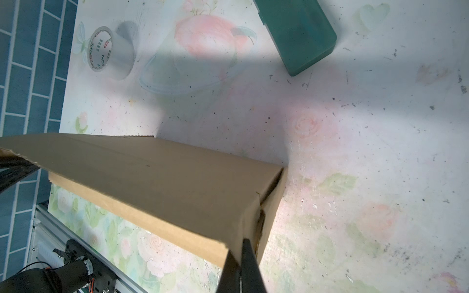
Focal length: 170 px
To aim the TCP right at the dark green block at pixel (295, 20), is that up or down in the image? up
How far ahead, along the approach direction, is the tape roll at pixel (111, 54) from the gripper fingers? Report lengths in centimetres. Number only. 33.9
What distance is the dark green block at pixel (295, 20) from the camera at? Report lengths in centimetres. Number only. 23.7
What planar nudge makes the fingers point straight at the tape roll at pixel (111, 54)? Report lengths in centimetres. left: 26.2 / up: 10.6
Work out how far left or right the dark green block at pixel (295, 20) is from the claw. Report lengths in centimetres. right: 8.6
